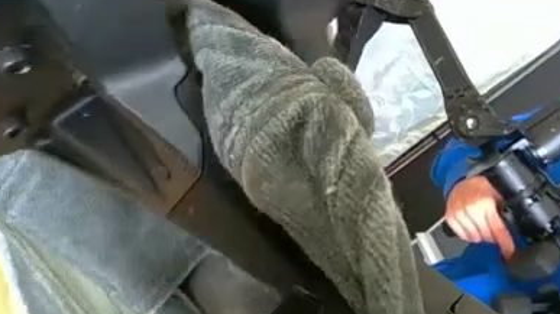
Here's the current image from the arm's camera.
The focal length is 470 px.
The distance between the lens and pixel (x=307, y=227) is 9 centimeters.
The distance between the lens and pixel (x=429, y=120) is 219 centimeters.
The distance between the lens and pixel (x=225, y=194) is 11 centimeters.
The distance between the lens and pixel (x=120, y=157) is 12 centimeters.
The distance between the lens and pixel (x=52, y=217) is 13 centimeters.
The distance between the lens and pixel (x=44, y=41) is 9 centimeters.
